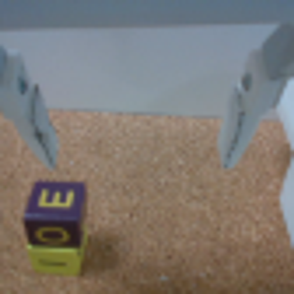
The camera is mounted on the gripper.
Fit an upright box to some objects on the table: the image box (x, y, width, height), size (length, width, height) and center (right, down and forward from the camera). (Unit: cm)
yellow block: [28, 231, 60, 45]; [4.2, 1.6, 3.5]; [-6.3, 8.3, 27.4] cm

